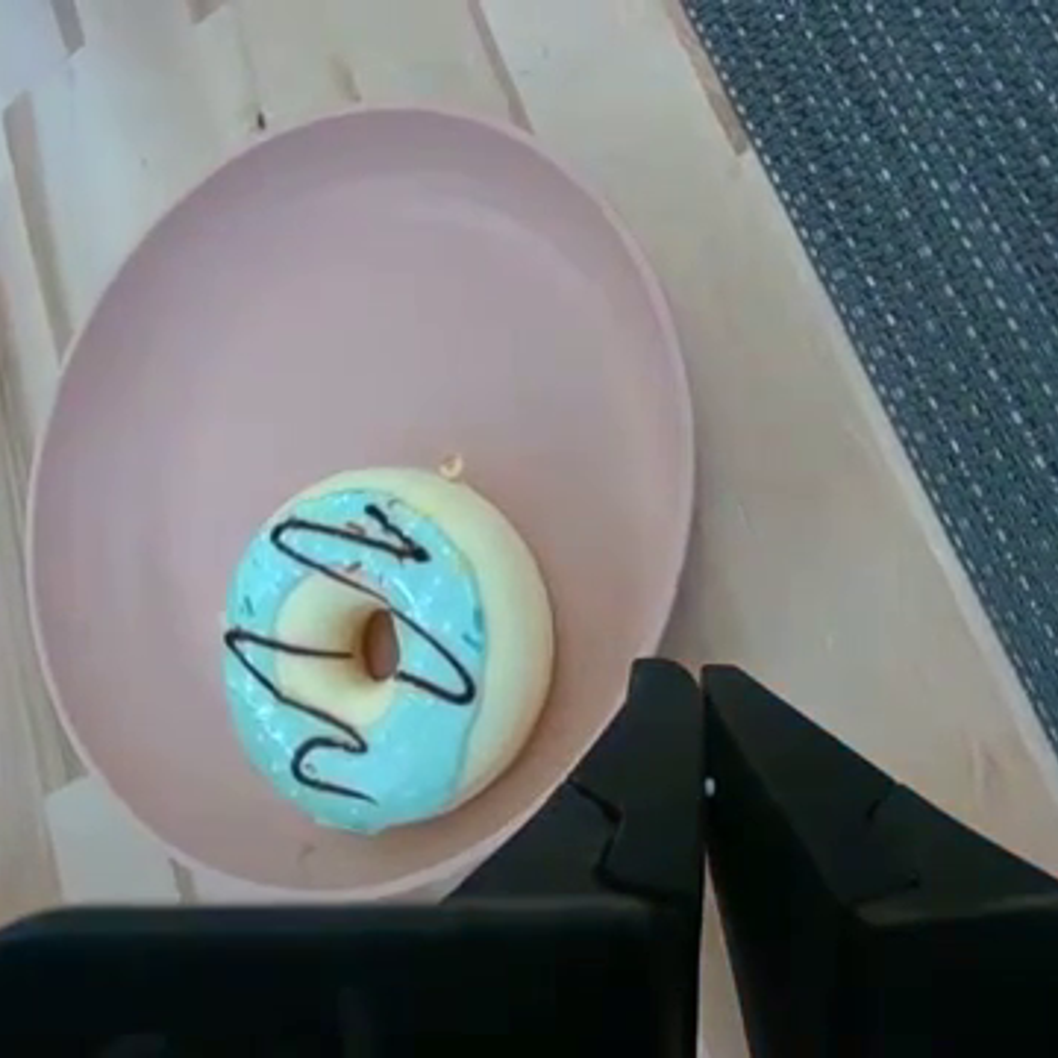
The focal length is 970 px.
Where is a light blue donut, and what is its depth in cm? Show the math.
Position in the image: (371, 780)
Opposite edges: (355, 489), (355, 830)
Apparent size = 830 - 489 = 341 px
True size ≈ 7.5 cm
Depth = focal length × true size / apparent size = 970 × 7.5 / 341 = 21.3 cm
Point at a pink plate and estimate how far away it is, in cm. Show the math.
Position in the image: (383, 307)
Opposite edges: (113, 788), (607, 212)
Apparent size = √((607 - 113)² + (788 - 212)²) = 759 px
True size ≈ 18.9 cm
Depth = focal length × true size / apparent size = 970 × 18.9 / 759 = 24.2 cm
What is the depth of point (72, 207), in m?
0.319
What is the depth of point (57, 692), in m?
0.250
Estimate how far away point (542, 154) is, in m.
0.221
